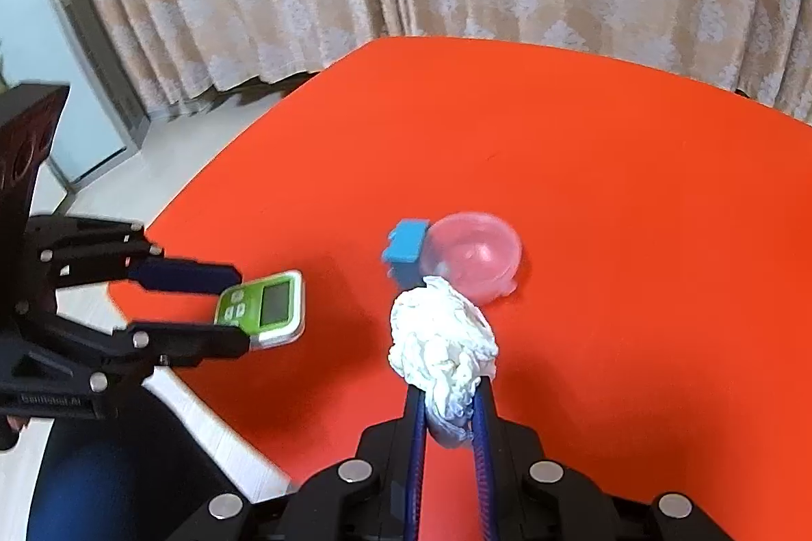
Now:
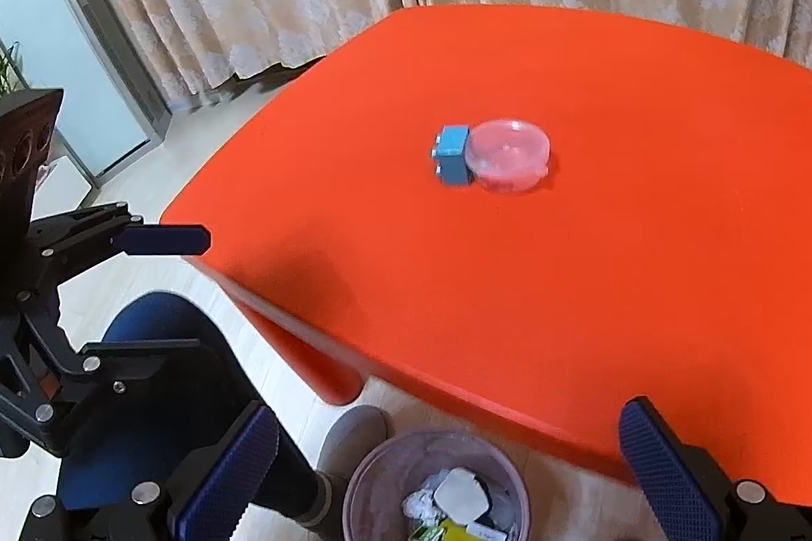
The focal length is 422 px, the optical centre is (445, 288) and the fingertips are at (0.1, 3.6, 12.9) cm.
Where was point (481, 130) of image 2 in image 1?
[442, 225]
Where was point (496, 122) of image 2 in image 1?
[461, 215]
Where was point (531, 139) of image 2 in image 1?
[499, 238]
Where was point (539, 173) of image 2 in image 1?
[504, 290]
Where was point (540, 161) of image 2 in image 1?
[507, 274]
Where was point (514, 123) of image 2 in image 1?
[481, 216]
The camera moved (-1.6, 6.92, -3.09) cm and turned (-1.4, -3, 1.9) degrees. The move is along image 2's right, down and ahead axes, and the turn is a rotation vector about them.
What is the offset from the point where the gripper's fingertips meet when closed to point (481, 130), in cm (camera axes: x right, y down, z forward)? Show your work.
Match in image 1: (442, 225)
Lens distortion: too large to triangulate
Depth ≈ 29.1 cm
Right of the camera ≈ 2.6 cm
Down from the camera ≈ -11.5 cm
From the fingertips = (right, down, depth) − fingertips = (2.6, -11.5, 29.1) − (0.1, 3.6, 12.9) = (2.5, -15.1, 16.2) cm
Between the fingers? no
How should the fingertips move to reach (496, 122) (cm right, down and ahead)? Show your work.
Match in image 1: (461, 215)
Lens distortion: too large to triangulate
Depth ≈ 29.5 cm
Right of the camera ≈ 3.8 cm
Down from the camera ≈ -12.3 cm
From the fingertips = (right, down, depth) − fingertips = (3.8, -12.3, 29.5) − (0.1, 3.6, 12.9) = (3.7, -15.9, 16.6) cm
Between the fingers? no
